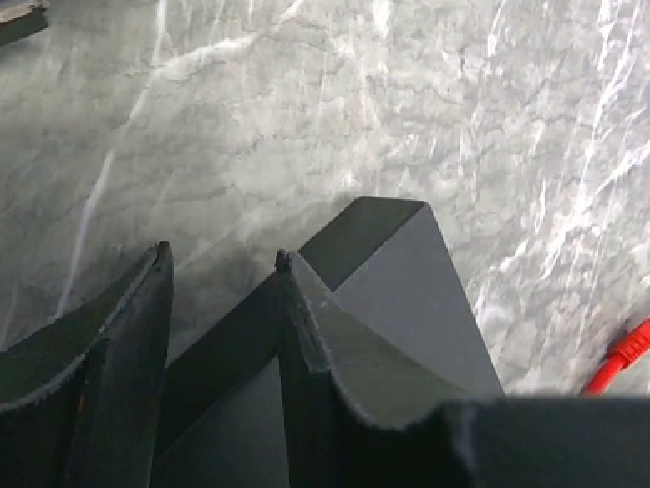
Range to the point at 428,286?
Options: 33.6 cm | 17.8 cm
17.8 cm
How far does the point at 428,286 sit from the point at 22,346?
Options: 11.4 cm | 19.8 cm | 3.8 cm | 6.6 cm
11.4 cm
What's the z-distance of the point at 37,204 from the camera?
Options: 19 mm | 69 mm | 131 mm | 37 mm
131 mm
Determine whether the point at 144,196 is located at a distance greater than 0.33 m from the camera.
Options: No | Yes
No
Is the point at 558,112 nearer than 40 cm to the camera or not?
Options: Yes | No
Yes
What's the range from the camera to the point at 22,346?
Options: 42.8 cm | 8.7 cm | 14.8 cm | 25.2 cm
8.7 cm
